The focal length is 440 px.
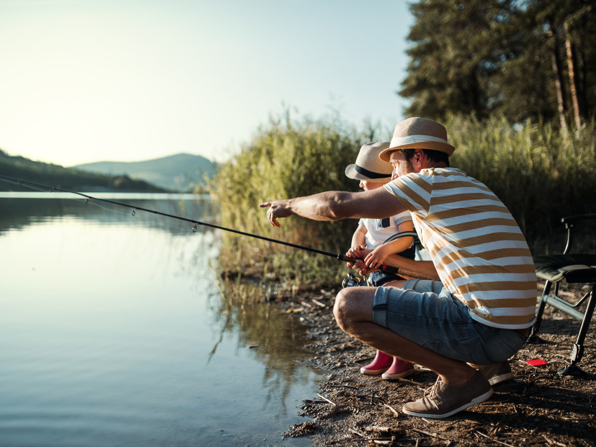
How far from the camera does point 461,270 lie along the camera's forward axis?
196cm

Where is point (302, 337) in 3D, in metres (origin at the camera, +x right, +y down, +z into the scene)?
(0.04, 0.98, 3.73)

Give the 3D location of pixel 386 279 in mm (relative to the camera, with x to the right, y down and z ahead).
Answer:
(557, 351, 2777)

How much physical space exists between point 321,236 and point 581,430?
14.7 feet

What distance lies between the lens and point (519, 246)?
192 cm

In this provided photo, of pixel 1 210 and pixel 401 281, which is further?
pixel 1 210

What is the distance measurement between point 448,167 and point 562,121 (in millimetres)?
13244

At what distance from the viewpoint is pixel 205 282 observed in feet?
20.5

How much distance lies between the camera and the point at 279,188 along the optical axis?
6.24 m

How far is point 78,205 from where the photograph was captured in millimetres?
23986

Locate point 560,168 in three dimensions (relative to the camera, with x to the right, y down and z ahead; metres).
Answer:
(4.29, -0.89, 7.27)

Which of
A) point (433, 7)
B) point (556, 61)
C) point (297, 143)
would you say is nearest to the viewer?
point (297, 143)

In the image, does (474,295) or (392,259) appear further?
(392,259)

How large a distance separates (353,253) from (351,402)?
0.85 m

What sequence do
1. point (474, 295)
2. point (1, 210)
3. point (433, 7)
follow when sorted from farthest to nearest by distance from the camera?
point (433, 7) > point (1, 210) > point (474, 295)

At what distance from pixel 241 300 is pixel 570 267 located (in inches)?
131

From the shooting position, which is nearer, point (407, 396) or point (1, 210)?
point (407, 396)

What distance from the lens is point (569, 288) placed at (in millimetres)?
4491

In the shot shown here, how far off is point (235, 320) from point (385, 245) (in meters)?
2.22

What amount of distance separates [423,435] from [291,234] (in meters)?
4.31

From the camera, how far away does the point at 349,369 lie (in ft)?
9.77

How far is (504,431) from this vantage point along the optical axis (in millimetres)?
1992

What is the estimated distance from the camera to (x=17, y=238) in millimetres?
9604
